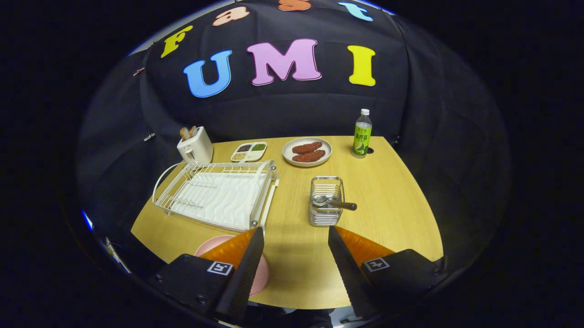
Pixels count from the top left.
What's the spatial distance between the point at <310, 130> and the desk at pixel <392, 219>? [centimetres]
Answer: Around 65.5 centimeters.
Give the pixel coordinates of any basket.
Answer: <325, 201>
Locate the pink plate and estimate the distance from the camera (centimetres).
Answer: <263, 276>, 23.3 centimeters
